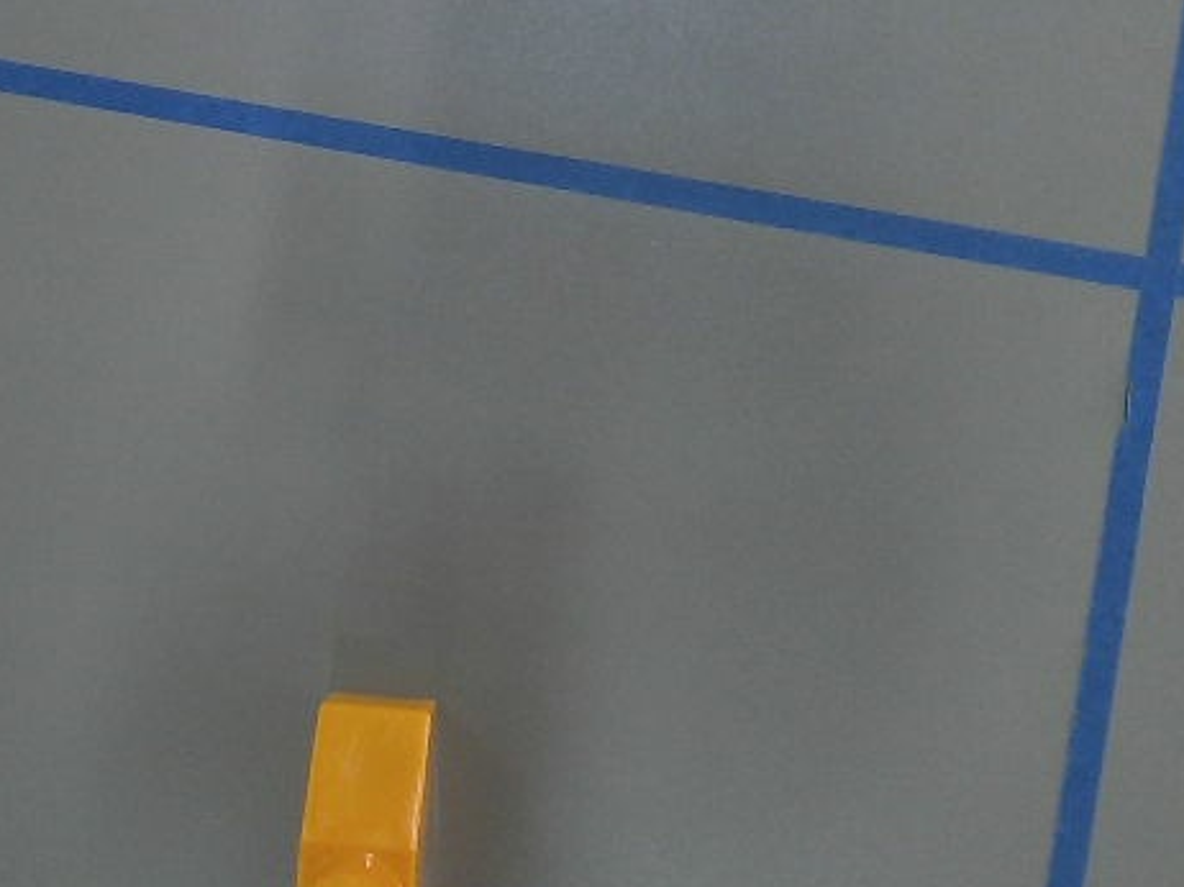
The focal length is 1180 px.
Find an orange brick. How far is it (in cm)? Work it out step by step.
Position in the image: (365, 834)
Endpoints: (302, 836), (422, 846)
Span in the image = sqrt((422 - 302)^2 + (846 - 836)^2) = 120 px
Real span: about 3.2 cm
Distance from the camera = focal length * real span / span in the image = 1180 * 3.2 / 120 = 31.5 cm
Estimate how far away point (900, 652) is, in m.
0.338
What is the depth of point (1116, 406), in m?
0.340
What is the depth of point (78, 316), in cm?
36.5
